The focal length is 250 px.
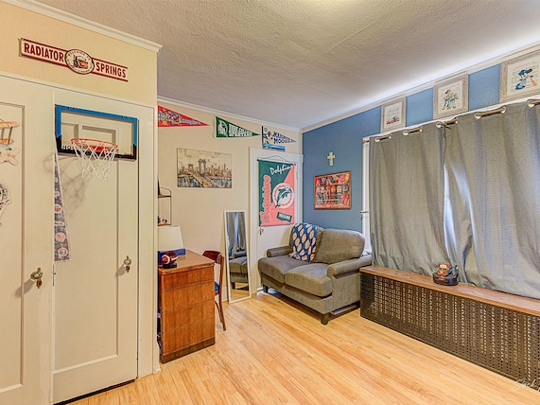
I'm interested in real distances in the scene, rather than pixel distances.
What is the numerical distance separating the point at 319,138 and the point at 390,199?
1.62m

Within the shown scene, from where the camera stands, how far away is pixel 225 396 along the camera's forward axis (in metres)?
1.77

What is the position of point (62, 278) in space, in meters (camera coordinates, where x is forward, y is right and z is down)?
(1.71, -1.37, 0.50)

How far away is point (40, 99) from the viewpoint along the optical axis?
154 centimetres

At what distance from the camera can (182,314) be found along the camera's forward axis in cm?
225

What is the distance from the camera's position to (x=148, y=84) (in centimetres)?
203

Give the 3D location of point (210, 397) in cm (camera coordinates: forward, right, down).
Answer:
(176, -41, 135)

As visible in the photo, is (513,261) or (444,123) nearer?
(513,261)

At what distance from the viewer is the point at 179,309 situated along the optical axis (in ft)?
7.32

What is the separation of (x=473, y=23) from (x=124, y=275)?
3.12 meters

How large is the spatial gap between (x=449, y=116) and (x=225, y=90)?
7.83 feet

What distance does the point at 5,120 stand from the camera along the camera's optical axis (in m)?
1.45

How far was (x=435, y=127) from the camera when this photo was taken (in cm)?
261

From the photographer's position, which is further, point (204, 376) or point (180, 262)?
point (180, 262)

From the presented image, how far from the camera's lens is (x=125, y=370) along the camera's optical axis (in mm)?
1902

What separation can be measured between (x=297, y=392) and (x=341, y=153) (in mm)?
2963

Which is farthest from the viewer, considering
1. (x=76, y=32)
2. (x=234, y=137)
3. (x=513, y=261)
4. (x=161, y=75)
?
(x=234, y=137)

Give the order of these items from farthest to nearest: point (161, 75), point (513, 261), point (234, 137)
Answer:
point (234, 137)
point (161, 75)
point (513, 261)

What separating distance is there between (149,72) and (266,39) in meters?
0.96

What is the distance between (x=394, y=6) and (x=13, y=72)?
2440mm

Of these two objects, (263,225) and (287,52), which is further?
(263,225)

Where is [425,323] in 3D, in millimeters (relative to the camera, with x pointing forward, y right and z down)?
(2419, 1497, 1162)

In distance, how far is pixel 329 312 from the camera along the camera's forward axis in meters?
2.88
